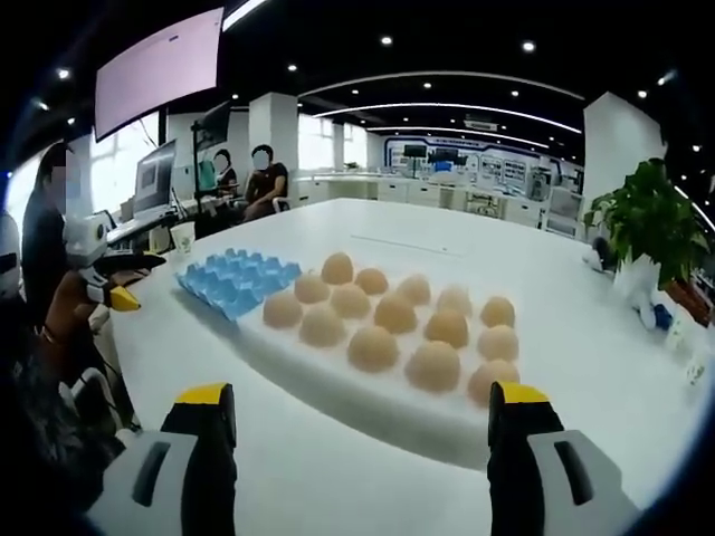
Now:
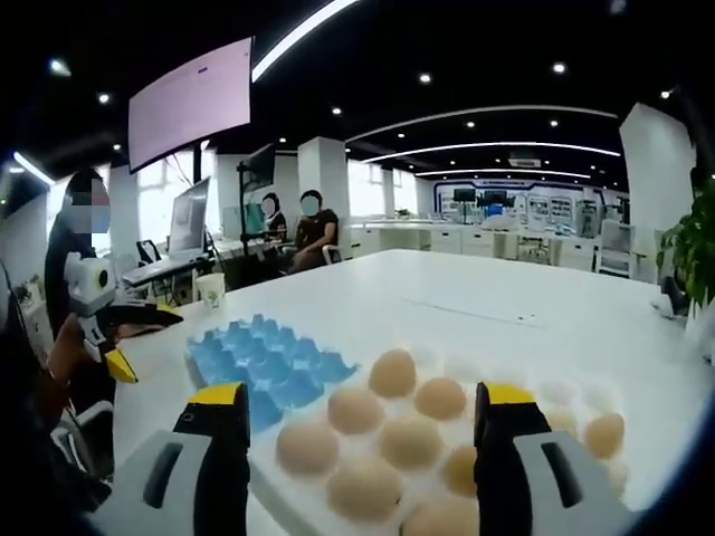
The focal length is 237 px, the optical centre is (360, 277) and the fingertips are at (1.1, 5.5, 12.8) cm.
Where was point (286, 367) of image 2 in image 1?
[260, 277]
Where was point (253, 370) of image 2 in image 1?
[235, 280]
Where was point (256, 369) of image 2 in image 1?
[237, 280]
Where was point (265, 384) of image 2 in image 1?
[247, 285]
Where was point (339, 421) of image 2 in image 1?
[301, 297]
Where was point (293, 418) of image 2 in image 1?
[270, 299]
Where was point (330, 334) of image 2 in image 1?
[290, 254]
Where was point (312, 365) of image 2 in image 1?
[279, 272]
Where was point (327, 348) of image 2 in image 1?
[289, 262]
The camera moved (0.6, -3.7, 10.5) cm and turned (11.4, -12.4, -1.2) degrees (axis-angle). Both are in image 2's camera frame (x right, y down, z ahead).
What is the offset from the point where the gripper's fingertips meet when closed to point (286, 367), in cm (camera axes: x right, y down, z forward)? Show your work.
In image 1: (260, 277)
Lens distortion: too large to triangulate
Depth ≈ 23.5 cm
Right of the camera ≈ -8.1 cm
Down from the camera ≈ 9.9 cm
Offset = (right, down, depth) - fingertips = (-8.1, 9.9, 23.5) - (1.1, 5.5, 12.8) = (-9.2, 4.4, 10.7) cm
Would the fingertips close on that exact spot? no
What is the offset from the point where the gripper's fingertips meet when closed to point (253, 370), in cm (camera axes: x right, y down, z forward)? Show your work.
In image 1: (235, 280)
Lens distortion: too large to triangulate
Depth ≈ 22.4 cm
Right of the camera ≈ -11.7 cm
Down from the camera ≈ 10.1 cm
Offset = (right, down, depth) - fingertips = (-11.7, 10.1, 22.4) - (1.1, 5.5, 12.8) = (-12.8, 4.6, 9.6) cm
Would the fingertips close on that exact spot? no
